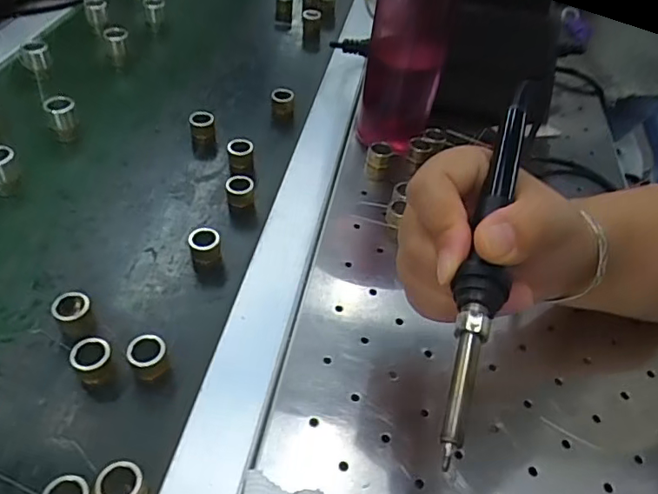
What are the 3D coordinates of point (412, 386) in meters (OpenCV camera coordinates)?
(0.048, 0.081, 0.314)

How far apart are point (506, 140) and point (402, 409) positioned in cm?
15.5

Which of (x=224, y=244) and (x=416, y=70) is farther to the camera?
(x=416, y=70)

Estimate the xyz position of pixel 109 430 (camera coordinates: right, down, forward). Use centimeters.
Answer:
(-11.5, 9.6, 28.3)

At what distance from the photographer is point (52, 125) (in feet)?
1.49

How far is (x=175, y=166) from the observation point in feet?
1.46

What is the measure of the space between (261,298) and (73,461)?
13.6cm

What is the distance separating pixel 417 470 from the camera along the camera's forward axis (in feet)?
0.92

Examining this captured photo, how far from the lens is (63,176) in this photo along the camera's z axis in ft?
1.42

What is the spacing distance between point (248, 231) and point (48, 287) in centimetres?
14.1

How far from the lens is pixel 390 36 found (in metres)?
0.49

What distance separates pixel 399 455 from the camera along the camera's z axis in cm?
28.6

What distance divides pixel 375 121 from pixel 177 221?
22.4cm

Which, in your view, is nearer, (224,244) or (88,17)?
(224,244)

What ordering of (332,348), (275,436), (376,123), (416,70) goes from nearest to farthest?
1. (275,436)
2. (332,348)
3. (416,70)
4. (376,123)

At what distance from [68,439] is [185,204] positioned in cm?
19.2

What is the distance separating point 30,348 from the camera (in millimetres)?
315

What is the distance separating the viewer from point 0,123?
451 millimetres

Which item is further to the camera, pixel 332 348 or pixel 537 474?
pixel 332 348

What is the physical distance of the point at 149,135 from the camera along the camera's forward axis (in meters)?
0.49

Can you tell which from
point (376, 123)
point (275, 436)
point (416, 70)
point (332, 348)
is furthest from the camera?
point (376, 123)

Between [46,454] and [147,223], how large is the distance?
0.575ft

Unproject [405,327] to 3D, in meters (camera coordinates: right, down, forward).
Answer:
(0.049, 0.051, 0.344)
